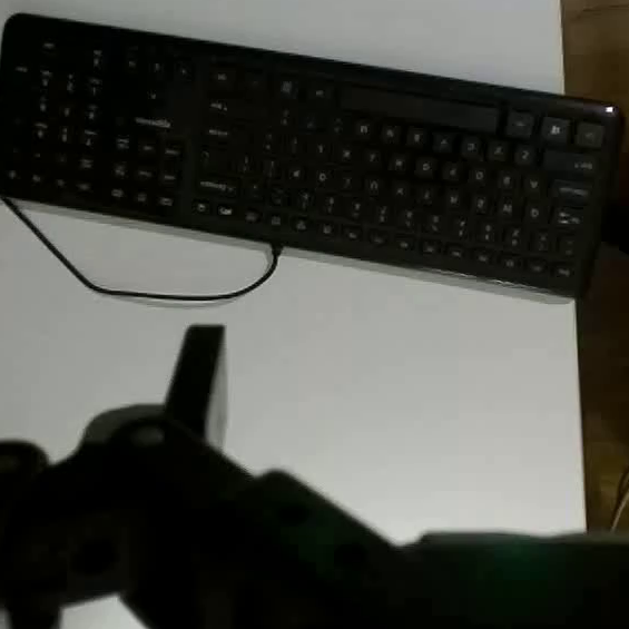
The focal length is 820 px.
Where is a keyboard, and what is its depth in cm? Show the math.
Position in the image: (304, 157)
Opposite edges: (284, 246), (316, 58)
Size in the image = √((316 - 284)² + (246 - 58)²) = 191 px
Physical size ≈ 13.7 cm
Distance from the camera = focal length × physical size / size in the image = 820 × 13.7 / 191 = 58.8 cm
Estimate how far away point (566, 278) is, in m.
0.58
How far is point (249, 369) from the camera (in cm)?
66.1
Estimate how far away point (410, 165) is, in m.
0.58
